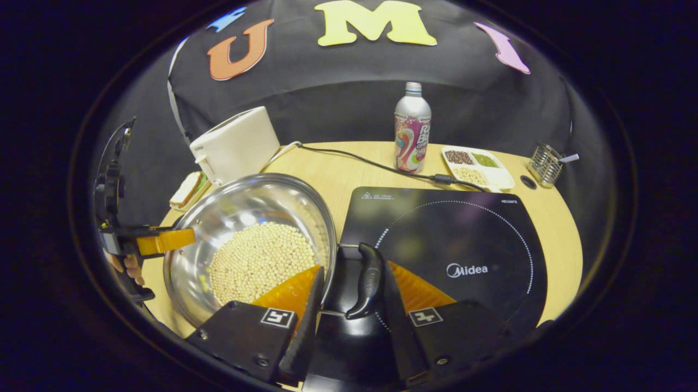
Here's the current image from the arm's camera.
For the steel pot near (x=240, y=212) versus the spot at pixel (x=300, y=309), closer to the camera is the spot at pixel (x=300, y=309).
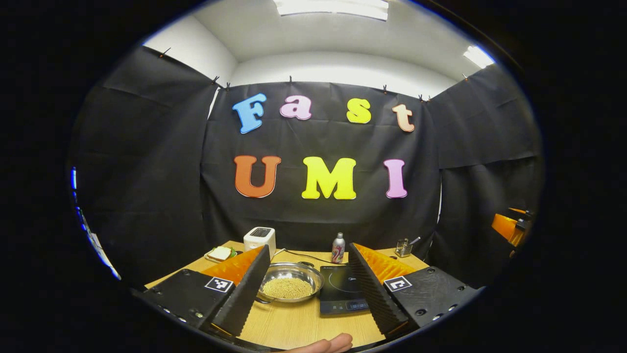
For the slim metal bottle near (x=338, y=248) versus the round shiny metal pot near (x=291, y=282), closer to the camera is the round shiny metal pot.
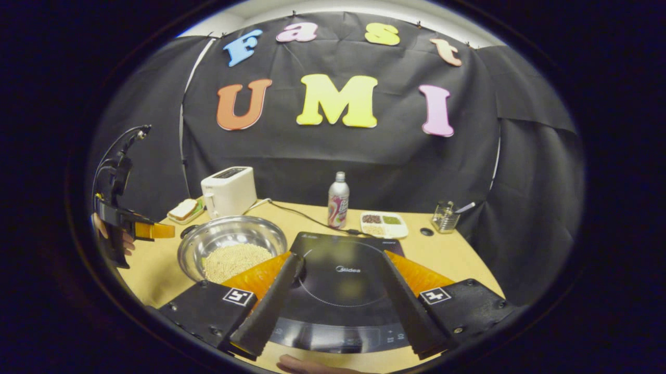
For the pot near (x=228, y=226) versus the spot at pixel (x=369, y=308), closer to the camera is the spot at pixel (x=369, y=308).
